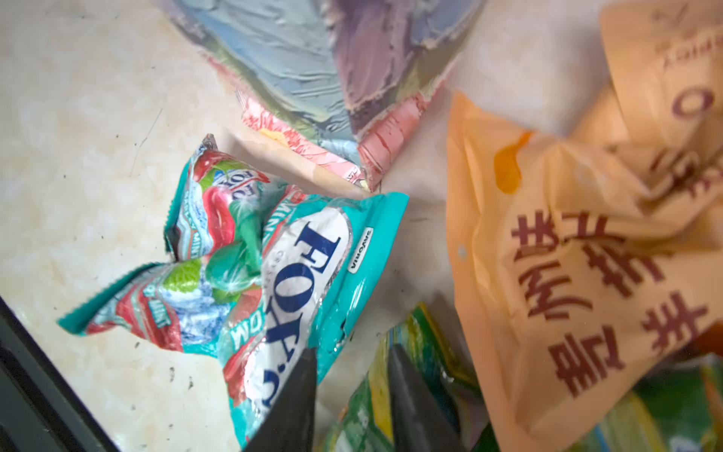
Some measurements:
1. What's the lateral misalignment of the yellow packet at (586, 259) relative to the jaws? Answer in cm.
Right by 11.5 centimeters.
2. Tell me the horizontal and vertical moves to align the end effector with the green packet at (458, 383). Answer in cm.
Right by 5.7 centimeters; down by 4.6 centimeters.
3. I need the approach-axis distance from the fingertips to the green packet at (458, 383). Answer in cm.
1.9 centimeters.
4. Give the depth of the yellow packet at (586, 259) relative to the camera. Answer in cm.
12.2 centimeters.
